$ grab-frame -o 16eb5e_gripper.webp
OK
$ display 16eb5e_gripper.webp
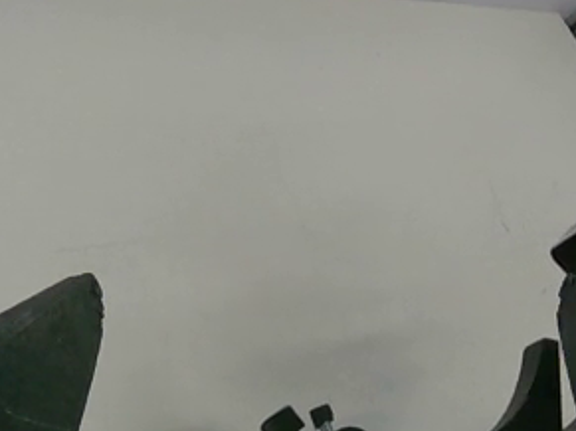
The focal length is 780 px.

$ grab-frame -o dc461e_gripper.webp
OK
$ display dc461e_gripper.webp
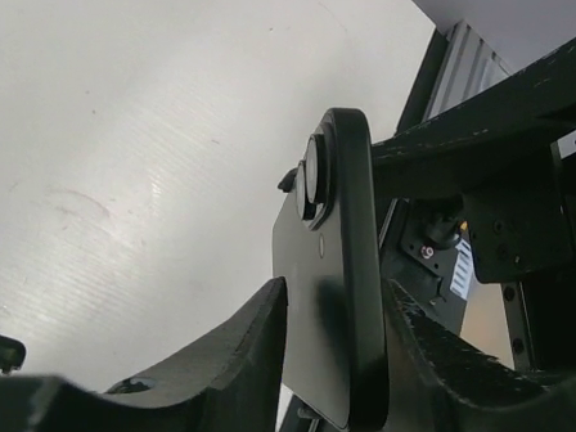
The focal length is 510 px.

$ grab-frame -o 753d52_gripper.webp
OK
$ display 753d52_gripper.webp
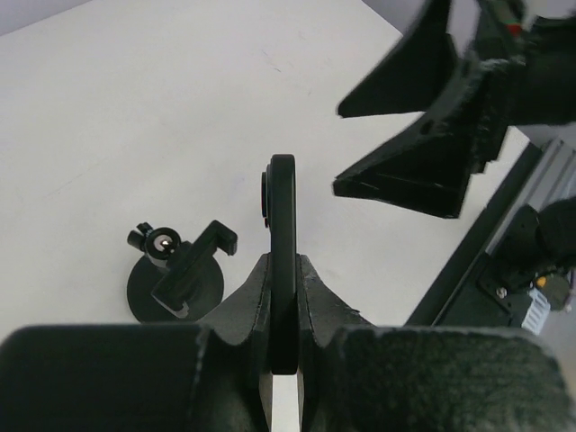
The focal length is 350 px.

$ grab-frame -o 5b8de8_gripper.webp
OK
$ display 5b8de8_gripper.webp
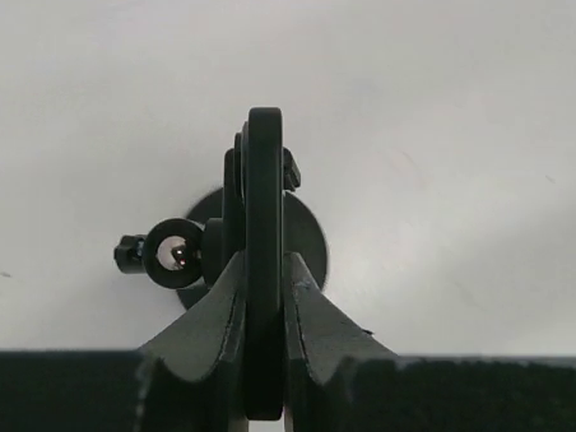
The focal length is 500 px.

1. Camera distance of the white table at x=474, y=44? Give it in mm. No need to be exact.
424
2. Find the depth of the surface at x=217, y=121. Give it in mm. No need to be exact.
384
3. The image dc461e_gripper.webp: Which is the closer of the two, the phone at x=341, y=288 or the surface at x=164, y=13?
phone at x=341, y=288
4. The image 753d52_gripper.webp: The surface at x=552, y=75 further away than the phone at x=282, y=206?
yes
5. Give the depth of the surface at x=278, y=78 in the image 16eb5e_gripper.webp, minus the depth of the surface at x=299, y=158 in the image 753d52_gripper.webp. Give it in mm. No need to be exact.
144
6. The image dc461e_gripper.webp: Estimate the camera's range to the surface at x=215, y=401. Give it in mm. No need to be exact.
66
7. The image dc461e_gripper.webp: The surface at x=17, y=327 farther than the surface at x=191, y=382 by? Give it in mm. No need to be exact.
271
